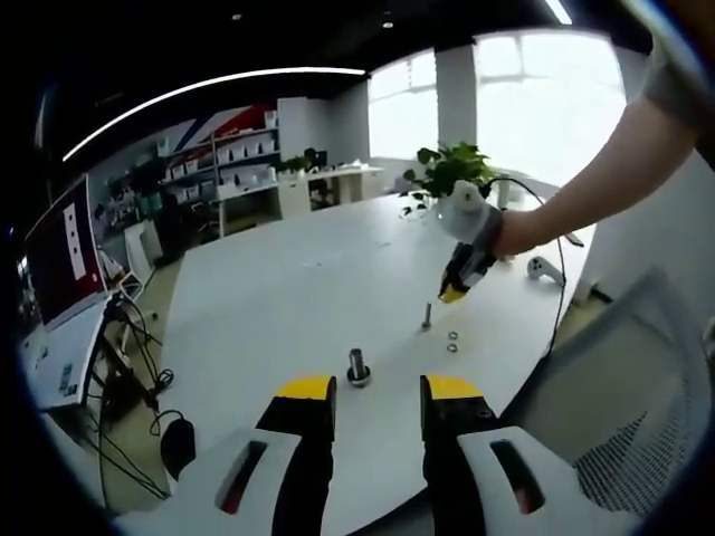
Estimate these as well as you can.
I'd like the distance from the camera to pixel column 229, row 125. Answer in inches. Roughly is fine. 159 in.
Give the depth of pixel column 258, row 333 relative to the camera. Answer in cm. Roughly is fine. 43 cm.
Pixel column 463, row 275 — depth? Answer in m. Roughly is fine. 0.34 m.
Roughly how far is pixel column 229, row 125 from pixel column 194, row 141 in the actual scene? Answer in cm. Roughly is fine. 94 cm.
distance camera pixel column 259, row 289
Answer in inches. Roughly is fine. 23 in.
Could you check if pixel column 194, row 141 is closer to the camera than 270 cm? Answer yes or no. No.
